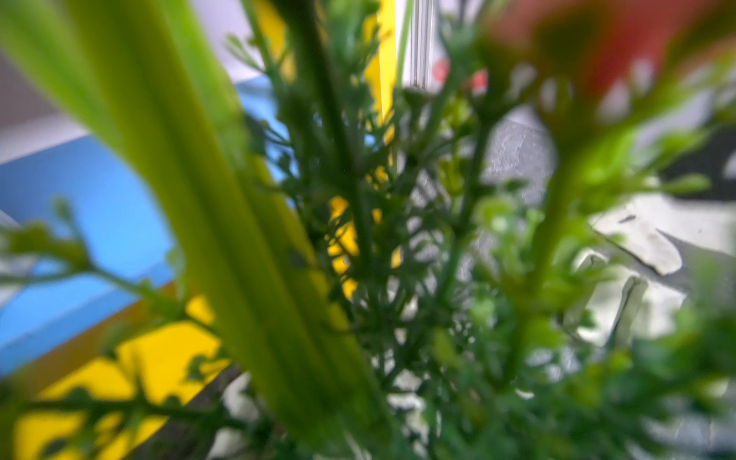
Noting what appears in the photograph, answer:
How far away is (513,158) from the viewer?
373 millimetres

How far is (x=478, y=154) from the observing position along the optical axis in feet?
0.211

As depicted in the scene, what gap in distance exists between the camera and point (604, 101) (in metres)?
0.047

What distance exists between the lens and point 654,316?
208mm

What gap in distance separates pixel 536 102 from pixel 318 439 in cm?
9.1

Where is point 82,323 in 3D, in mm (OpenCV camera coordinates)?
(-124, 39, 111)

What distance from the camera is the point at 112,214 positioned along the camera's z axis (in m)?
0.143

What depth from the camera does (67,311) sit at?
105 mm

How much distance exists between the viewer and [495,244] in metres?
0.068

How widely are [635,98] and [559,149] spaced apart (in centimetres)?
1.3

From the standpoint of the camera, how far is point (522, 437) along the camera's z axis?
61mm

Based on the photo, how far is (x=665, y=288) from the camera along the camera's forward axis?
22.2cm

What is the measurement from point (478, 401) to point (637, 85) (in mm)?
71

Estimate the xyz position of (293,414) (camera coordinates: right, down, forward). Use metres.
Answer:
(-0.020, 0.045, 0.066)

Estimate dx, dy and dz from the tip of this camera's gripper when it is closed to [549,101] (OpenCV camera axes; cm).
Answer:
(3.5, -7.3, -4.5)

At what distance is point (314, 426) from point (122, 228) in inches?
5.62

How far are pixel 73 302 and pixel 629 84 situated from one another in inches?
7.38

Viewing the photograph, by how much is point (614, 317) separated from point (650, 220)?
137 mm

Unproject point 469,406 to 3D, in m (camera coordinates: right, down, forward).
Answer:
(0.028, 0.048, 0.073)
